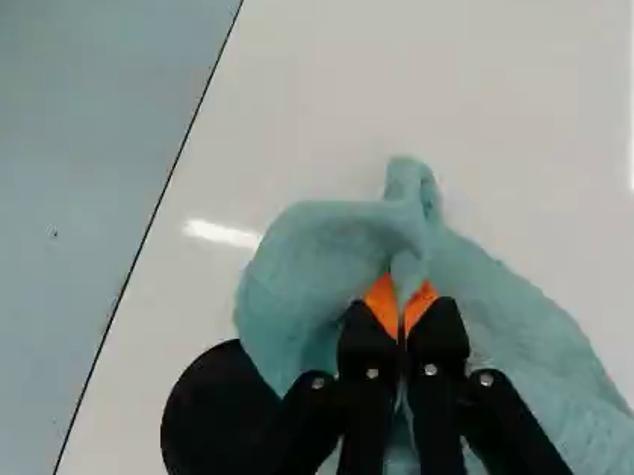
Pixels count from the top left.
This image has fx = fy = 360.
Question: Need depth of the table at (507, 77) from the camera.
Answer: ~25cm.

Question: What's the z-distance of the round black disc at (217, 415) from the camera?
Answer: ~22cm.

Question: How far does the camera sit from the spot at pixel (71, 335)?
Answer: ~113cm.

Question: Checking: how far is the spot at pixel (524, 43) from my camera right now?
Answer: ~25cm.

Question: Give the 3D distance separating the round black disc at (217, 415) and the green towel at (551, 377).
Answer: ~18cm.

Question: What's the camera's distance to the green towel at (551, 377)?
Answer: ~15cm.

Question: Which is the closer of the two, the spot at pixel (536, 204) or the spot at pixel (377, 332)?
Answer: The spot at pixel (377, 332).

